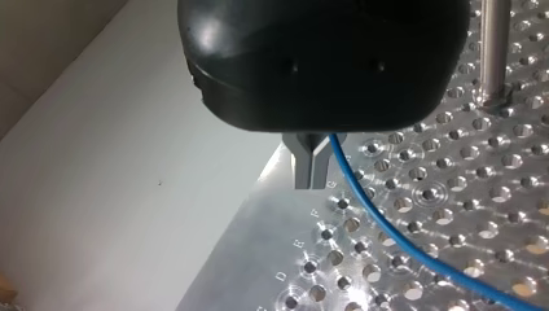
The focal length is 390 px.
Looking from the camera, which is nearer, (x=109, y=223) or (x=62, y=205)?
(x=109, y=223)

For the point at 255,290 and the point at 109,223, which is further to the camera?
the point at 109,223

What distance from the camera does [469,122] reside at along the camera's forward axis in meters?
0.221

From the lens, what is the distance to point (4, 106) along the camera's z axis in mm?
1897

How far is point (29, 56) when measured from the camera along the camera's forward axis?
1931 millimetres

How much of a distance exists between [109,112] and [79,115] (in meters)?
0.181

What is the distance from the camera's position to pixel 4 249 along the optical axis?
142.1 cm

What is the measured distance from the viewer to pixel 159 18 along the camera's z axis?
2014 mm

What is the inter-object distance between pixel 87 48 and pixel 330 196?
7.526ft

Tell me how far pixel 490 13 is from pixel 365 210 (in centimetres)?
11.1

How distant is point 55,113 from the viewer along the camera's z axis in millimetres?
1858

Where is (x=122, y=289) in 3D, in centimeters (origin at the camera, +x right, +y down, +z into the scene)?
(-45.8, 35.6, 115.5)

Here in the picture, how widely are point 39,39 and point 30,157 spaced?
0.647 metres

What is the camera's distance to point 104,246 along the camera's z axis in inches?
48.78

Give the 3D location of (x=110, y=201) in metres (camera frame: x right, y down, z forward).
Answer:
(-0.572, 0.114, 1.342)

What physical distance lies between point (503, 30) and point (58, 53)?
2302 millimetres

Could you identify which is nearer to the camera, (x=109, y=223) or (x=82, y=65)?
(x=109, y=223)

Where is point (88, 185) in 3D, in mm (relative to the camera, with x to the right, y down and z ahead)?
(-692, 66, 1436)

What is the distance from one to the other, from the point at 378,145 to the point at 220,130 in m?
1.133

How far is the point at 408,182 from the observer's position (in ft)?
0.702

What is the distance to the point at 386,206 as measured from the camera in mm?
211

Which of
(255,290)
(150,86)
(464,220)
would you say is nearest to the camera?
(464,220)

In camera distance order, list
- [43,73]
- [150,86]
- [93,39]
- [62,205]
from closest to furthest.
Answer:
[62,205]
[150,86]
[43,73]
[93,39]
